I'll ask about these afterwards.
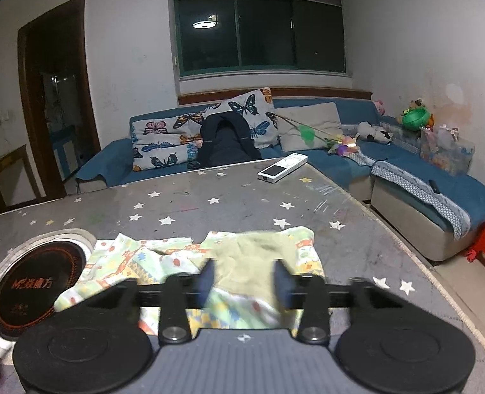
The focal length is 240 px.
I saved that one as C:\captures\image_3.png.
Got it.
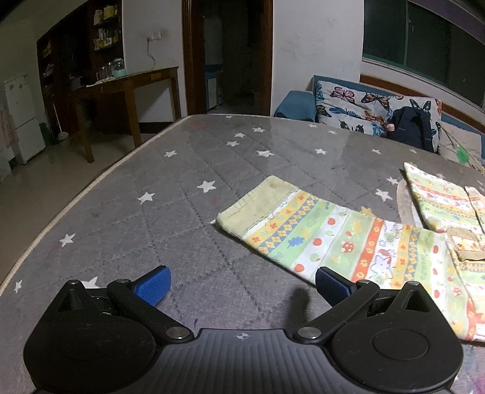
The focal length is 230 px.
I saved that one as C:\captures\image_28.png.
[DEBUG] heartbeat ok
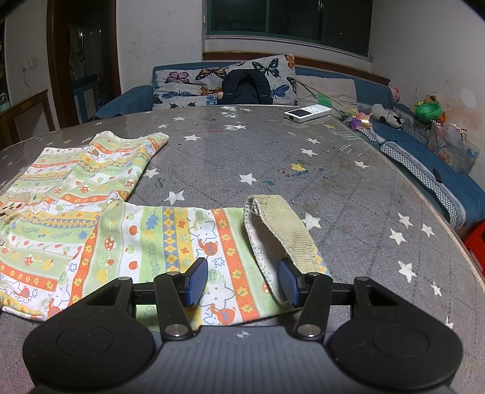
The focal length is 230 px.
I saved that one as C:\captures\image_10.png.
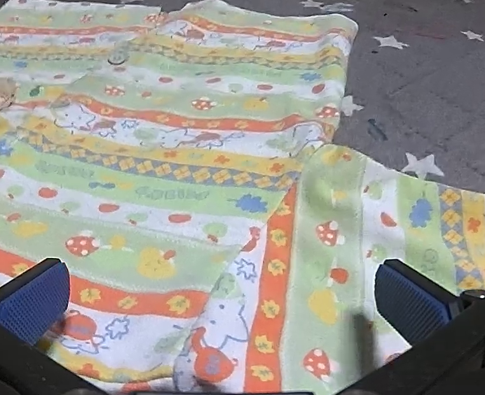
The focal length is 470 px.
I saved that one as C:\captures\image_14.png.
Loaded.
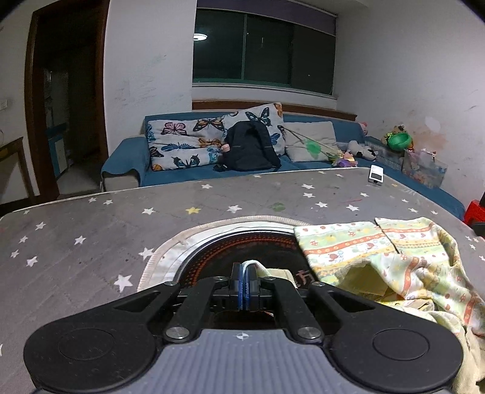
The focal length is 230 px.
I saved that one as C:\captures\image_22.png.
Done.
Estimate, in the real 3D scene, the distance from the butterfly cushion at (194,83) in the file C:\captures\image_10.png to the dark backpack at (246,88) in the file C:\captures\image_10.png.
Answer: 0.5 m
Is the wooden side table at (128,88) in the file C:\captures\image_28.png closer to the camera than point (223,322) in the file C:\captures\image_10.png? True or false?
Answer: false
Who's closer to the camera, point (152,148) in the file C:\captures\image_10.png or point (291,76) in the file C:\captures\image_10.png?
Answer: point (152,148) in the file C:\captures\image_10.png
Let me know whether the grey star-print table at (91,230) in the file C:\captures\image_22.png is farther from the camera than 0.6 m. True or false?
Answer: false
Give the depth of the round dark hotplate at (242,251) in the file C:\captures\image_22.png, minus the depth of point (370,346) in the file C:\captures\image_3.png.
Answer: 0.3 m
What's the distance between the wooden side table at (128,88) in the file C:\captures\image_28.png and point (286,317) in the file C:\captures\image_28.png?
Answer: 1.8 m
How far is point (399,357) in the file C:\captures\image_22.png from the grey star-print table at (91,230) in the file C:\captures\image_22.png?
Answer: 0.4 m
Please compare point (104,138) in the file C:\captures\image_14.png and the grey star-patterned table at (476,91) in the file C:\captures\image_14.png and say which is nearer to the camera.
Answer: point (104,138) in the file C:\captures\image_14.png
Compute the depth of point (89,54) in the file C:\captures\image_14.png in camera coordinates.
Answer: 0.3 m
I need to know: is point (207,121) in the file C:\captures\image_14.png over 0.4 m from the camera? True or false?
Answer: false
